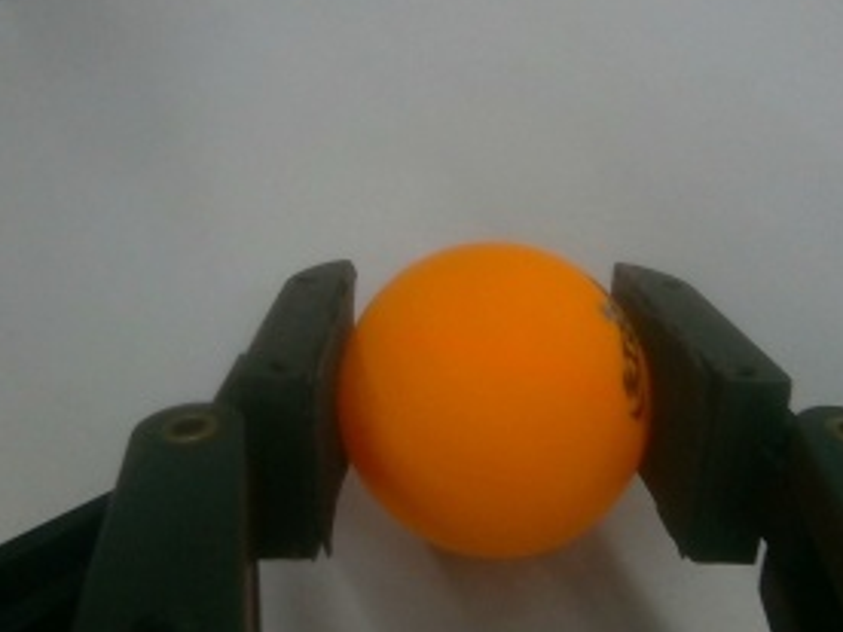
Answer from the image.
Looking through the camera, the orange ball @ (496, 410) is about 0.065 m away.
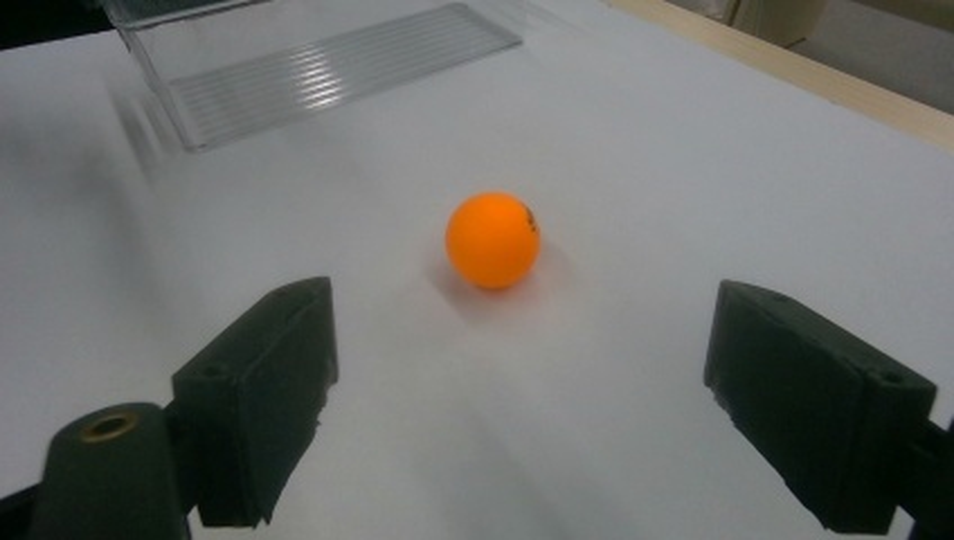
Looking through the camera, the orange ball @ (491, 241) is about 0.196 m away.
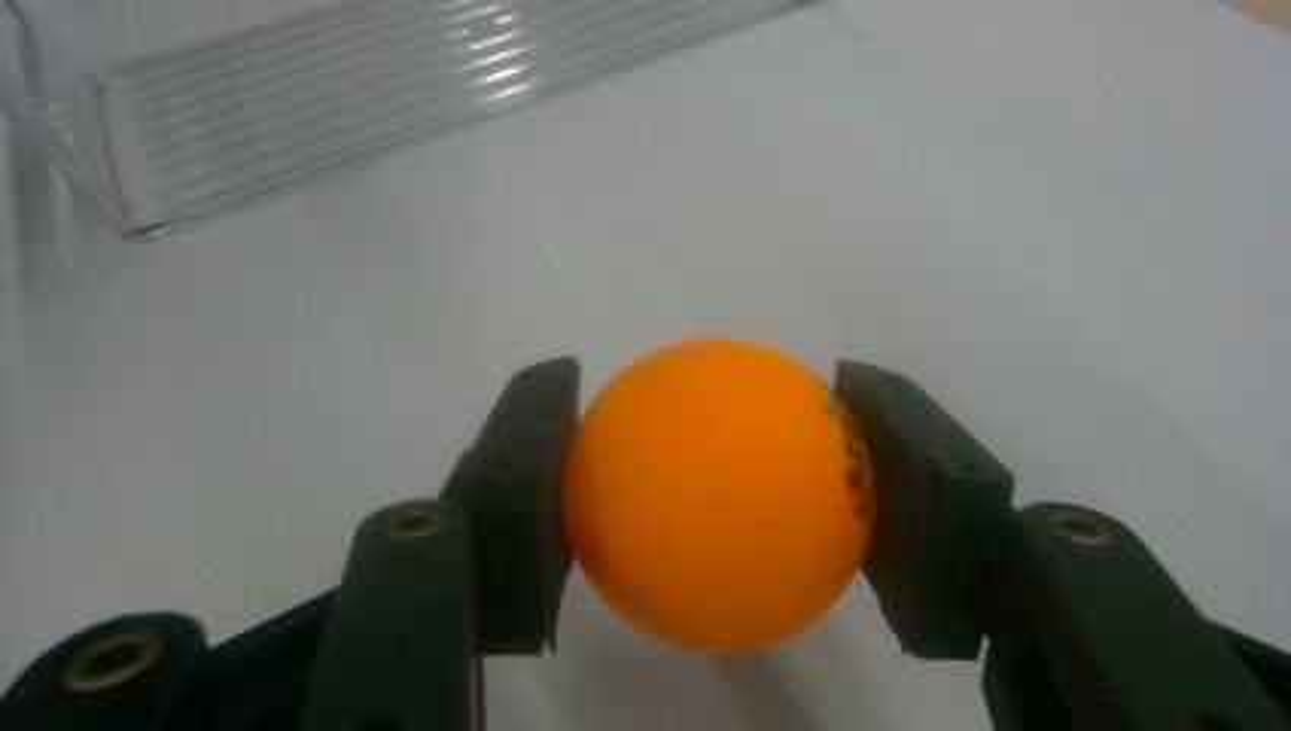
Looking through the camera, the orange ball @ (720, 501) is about 0.064 m away.
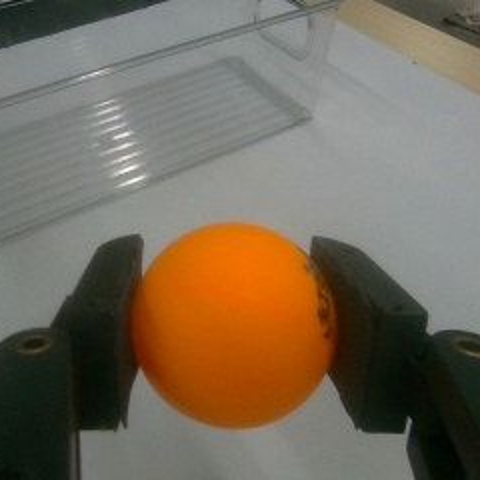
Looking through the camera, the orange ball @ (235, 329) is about 0.064 m away.
